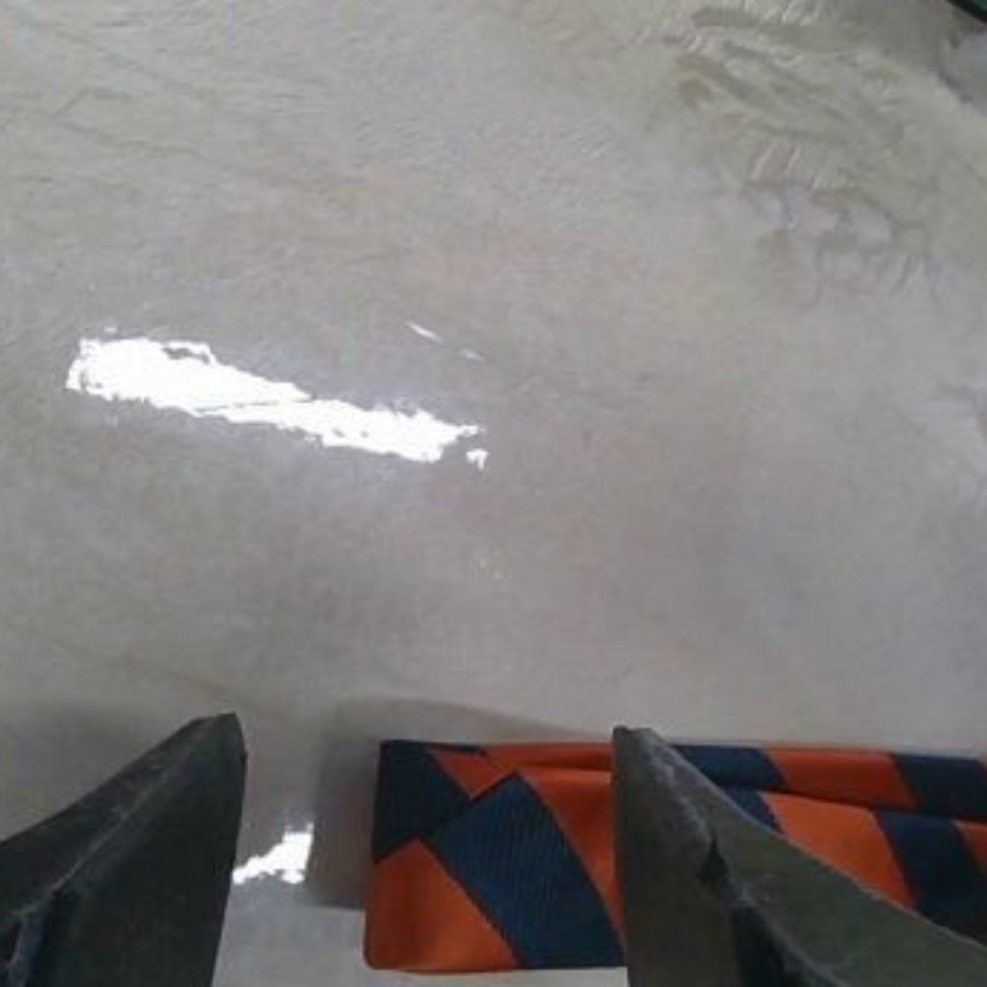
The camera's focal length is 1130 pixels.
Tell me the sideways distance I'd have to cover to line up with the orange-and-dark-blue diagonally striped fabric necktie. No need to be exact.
Right by 0.01 m
